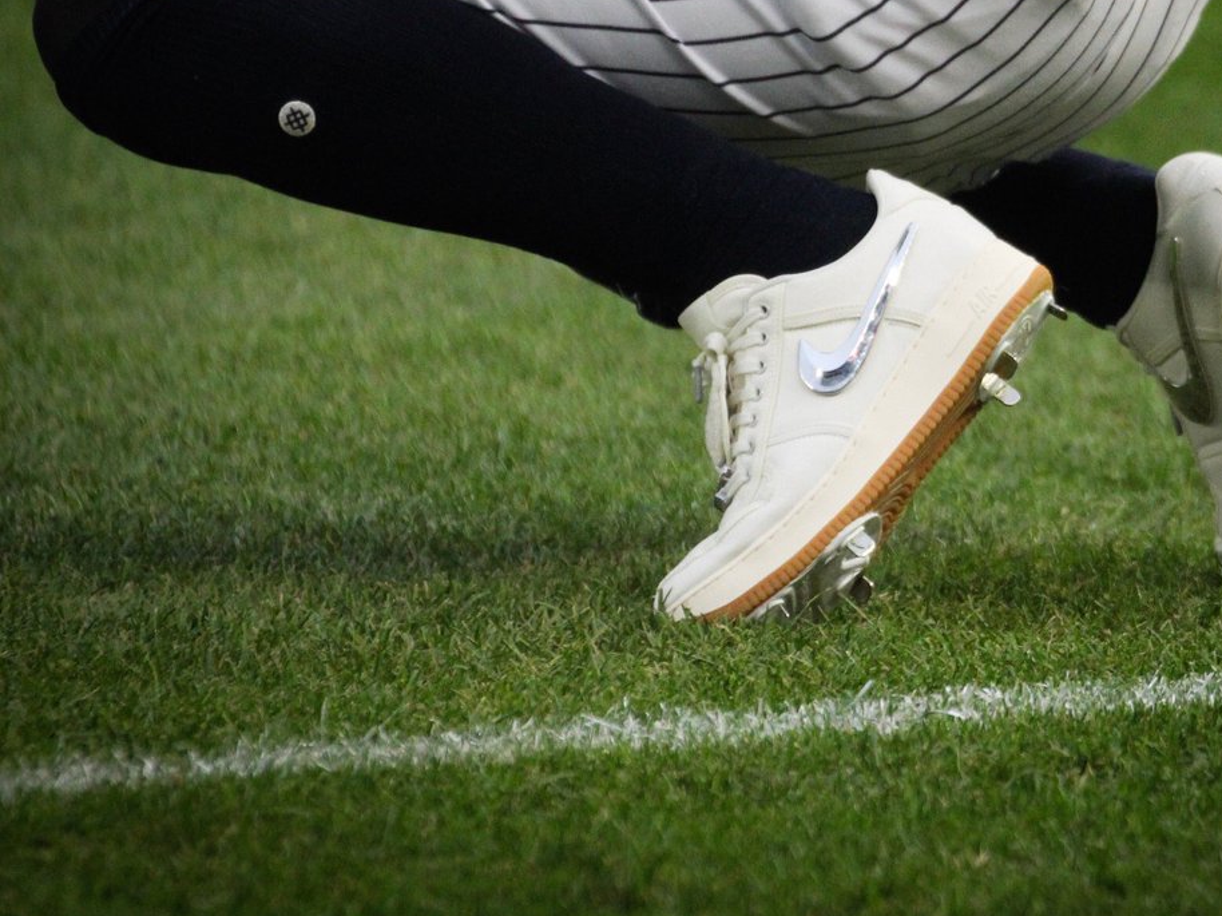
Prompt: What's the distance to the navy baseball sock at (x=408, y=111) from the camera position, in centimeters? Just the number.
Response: 182.3

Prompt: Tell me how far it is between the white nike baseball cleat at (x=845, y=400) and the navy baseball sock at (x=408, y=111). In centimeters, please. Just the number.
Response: 30.2

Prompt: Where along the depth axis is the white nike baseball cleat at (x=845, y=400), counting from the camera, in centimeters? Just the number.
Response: 181.5

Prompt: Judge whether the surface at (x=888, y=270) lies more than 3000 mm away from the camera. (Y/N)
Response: N

